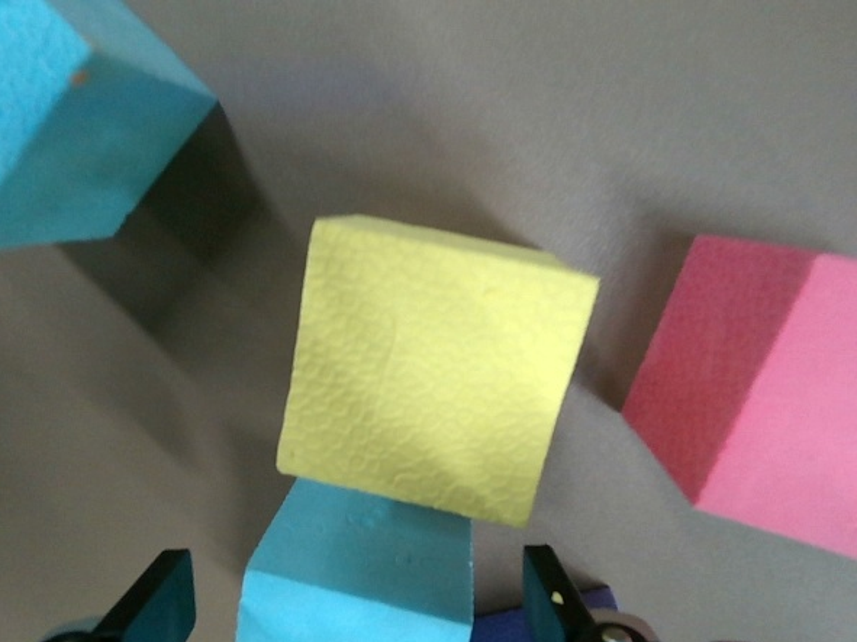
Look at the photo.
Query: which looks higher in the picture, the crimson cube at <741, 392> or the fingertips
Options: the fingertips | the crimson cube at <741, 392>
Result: the crimson cube at <741, 392>
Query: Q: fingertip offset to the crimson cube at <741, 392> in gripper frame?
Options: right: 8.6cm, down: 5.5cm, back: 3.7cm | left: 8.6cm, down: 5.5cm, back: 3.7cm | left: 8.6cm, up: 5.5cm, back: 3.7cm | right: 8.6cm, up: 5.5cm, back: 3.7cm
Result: right: 8.6cm, up: 5.5cm, back: 3.7cm
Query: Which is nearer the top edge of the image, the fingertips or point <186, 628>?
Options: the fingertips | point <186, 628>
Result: the fingertips
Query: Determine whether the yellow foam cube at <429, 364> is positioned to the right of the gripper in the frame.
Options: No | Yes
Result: Yes
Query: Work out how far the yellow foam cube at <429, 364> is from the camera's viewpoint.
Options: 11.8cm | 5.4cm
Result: 11.8cm
